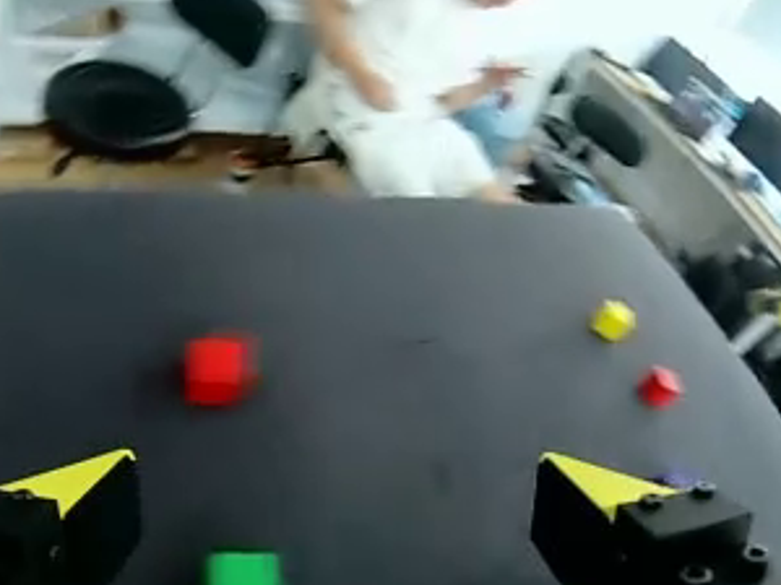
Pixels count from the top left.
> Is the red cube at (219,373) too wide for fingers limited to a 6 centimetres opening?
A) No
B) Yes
A
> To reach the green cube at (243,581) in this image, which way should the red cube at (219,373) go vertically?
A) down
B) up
A
